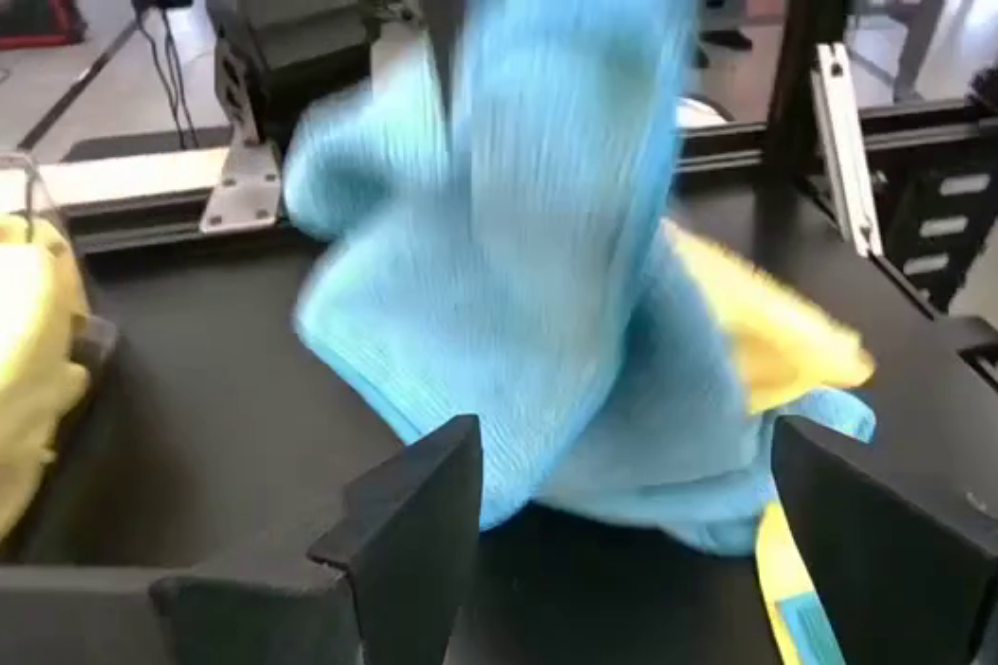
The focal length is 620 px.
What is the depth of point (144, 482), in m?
0.293
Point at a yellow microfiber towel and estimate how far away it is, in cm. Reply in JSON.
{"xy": [25, 300], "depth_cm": 25.9}
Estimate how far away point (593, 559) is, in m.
0.264
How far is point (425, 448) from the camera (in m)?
0.090
